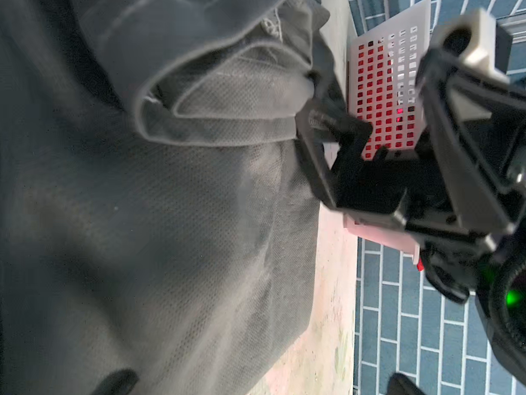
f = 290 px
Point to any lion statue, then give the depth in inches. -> not in view
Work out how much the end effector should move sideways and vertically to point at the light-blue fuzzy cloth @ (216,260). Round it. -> no light-blue fuzzy cloth visible
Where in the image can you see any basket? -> (387,86)
